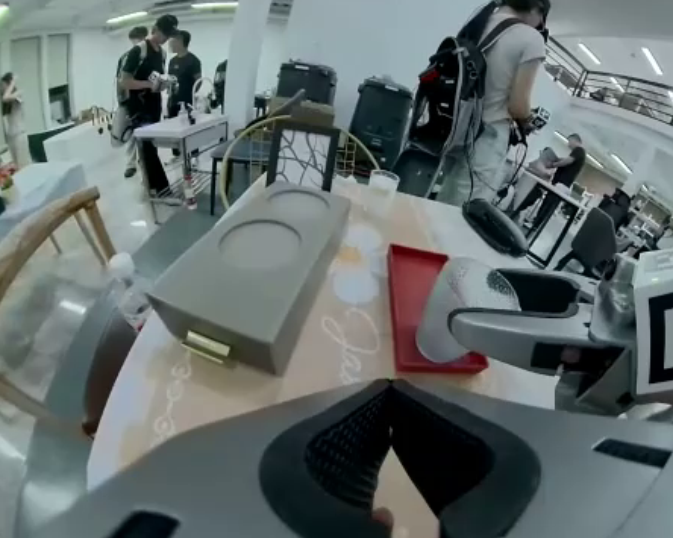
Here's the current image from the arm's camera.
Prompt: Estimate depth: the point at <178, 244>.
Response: 1.28 m

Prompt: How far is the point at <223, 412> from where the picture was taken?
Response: 0.17 m

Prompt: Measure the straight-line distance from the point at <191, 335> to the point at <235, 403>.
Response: 0.07 m

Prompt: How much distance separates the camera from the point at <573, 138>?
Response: 1.79 m

